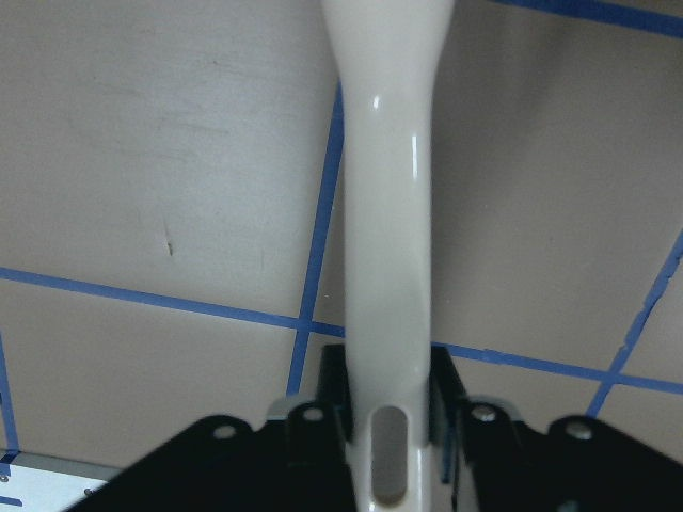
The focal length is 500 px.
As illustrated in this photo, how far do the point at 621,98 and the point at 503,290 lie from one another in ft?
0.47

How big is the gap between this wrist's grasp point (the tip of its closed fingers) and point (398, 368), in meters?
0.03

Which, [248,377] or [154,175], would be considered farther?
[248,377]

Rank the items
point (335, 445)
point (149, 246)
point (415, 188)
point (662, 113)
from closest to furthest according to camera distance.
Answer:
1. point (335, 445)
2. point (415, 188)
3. point (662, 113)
4. point (149, 246)

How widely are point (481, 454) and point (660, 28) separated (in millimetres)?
293

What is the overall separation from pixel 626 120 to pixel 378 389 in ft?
0.85

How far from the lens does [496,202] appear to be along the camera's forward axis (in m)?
0.33

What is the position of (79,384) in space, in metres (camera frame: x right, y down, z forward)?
(-0.224, 0.108, 0.412)

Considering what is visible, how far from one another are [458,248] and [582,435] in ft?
0.81

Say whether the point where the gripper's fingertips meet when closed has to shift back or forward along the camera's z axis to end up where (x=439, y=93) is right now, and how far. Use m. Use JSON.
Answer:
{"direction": "forward", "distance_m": 0.140}

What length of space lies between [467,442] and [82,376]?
0.40m

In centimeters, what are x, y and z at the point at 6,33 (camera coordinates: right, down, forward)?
(-20.3, -13.1, 29.4)

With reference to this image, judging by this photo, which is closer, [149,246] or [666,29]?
[666,29]

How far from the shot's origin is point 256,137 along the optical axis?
1.035 feet

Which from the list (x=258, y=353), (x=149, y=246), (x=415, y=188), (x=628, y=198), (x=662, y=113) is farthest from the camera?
(x=258, y=353)

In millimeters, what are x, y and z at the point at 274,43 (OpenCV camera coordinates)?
(-44, -123, 291)

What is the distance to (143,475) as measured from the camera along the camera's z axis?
0.09m

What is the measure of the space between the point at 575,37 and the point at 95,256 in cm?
34.3

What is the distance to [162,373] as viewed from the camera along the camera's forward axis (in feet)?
1.32

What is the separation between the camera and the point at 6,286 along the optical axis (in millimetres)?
372

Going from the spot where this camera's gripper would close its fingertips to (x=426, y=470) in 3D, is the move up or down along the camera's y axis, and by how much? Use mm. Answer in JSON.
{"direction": "down", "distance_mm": 22}

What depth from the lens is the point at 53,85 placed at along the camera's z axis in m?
0.31

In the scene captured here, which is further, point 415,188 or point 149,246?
point 149,246

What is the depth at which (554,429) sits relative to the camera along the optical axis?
108 millimetres

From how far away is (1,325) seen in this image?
389 mm

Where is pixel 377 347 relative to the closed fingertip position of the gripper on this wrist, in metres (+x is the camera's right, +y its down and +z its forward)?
(-0.004, -0.013, -0.024)

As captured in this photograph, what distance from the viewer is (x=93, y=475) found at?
0.45m
